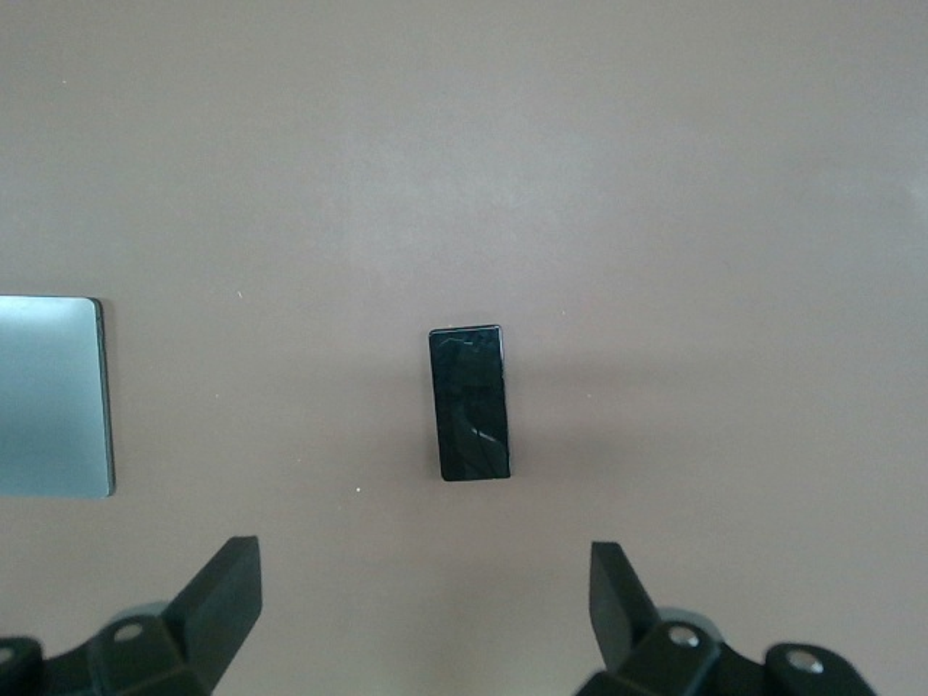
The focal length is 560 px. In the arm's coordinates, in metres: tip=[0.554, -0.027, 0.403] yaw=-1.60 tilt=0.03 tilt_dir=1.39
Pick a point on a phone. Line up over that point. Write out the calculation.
Phone: at (469, 383)
Spot straight below the gripper: (465, 365)
Gap right in the picture ~ 0.003 m
Gap up in the picture ~ -0.018 m
Picture right, in the arm's axes = (cos(yaw), sin(yaw)) = (cos(-1.60), sin(-1.60)) = (-0.029, -1.000)
Picture up, in the arm's axes = (-sin(yaw), cos(yaw)) = (1.000, -0.029)
Move = gap right * picture right + gap up * picture up = 0.003 * (-0.029, -1.000) + (-0.018) * (1.000, -0.029) = (-0.018, -0.002) m
New position = tip + move = (0.554, -0.027) + (-0.018, -0.002) = (0.536, -0.029) m
Distance to move = sqrt((-0.018)**2 + (-0.002)**2) = 0.018 m
Lined up already (within 0.02 m)? 0.018 < 0.02, so yes
